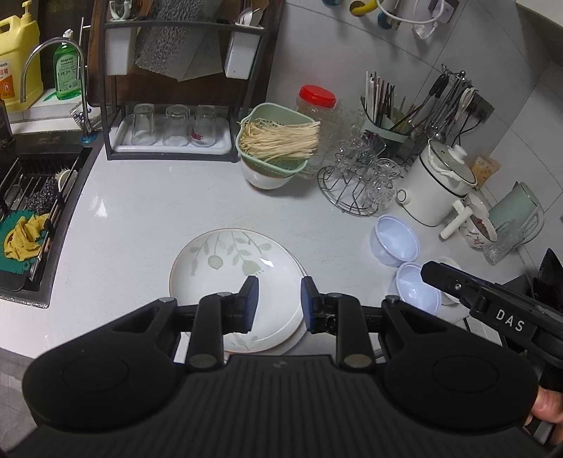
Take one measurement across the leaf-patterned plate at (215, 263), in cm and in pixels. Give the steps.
Physical size ≈ 18.9 cm
Edge pixels: (194, 239), (291, 335)
Apparent size = √((291 - 194)² + (335 - 239)²) = 136 px
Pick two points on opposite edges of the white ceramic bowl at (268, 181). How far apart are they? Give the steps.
Physical size ≈ 8.4 cm
Edge pixels: (241, 170), (283, 184)
Apparent size = √((283 - 241)² + (184 - 170)²) = 44 px
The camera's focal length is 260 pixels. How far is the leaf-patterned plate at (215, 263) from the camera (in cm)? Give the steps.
Depth = focal length × physical size / apparent size = 260 × 18.9 / 136 = 36.1 cm
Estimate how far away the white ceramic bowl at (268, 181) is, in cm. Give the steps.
Depth = focal length × physical size / apparent size = 260 × 8.4 / 44 = 49.6 cm
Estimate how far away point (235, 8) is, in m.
0.34
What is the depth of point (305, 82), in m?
0.60
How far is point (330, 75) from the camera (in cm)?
59.1
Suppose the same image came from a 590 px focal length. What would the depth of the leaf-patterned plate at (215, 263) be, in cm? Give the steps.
Depth = focal length × physical size / apparent size = 590 × 18.9 / 136 = 82.0 cm
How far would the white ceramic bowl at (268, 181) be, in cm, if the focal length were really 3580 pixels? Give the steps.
Depth = focal length × physical size / apparent size = 3580 × 8.4 / 44 = 683.5 cm
